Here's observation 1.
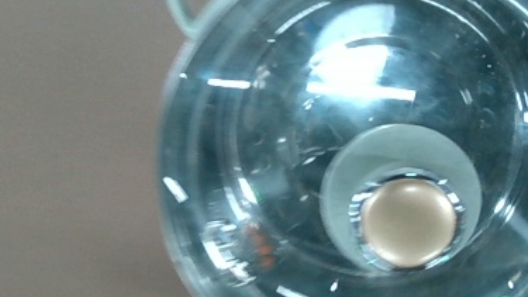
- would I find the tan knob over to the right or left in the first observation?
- right
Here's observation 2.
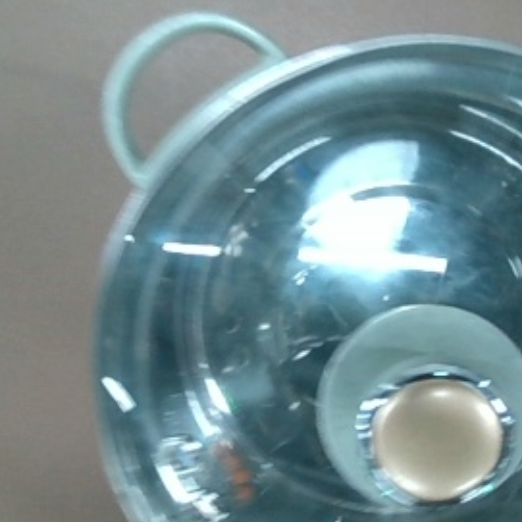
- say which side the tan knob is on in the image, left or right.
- right
